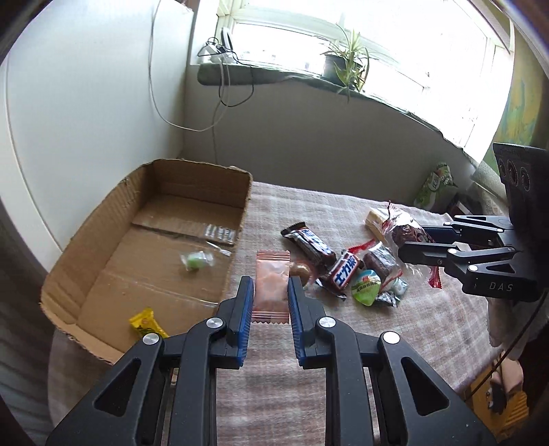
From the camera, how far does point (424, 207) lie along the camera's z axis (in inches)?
33.82

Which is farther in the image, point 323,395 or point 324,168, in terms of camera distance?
point 324,168

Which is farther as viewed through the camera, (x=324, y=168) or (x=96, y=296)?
(x=324, y=168)

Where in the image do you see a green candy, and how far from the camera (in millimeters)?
(196, 261), 223 millimeters

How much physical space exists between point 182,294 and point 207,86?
2.114 ft

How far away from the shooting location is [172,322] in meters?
0.18

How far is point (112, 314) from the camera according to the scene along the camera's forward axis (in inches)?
6.28

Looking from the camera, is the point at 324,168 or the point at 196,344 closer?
the point at 196,344

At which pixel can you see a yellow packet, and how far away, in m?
(148, 324), 0.154 m

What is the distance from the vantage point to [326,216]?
1.132ft

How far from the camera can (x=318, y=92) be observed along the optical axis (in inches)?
23.17

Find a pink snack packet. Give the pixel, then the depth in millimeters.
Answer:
(272, 285), 123 millimeters

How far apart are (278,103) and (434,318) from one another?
707 mm

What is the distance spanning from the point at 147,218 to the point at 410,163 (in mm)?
1007

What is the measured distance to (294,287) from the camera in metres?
0.11

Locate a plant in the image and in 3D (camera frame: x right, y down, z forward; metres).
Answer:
(347, 65), at (0.225, -0.479, 0.456)

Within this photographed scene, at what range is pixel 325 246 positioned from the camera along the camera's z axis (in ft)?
0.88

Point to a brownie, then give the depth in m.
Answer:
(381,261), 0.253 m

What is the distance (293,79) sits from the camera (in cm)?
55.6

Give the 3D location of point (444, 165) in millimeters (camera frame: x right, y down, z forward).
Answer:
(866, -315, 755)

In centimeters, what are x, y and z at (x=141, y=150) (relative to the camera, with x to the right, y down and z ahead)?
(-28.2, -17.1, 37.7)

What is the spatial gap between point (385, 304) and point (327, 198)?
0.22 meters

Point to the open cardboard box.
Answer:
(82, 261)
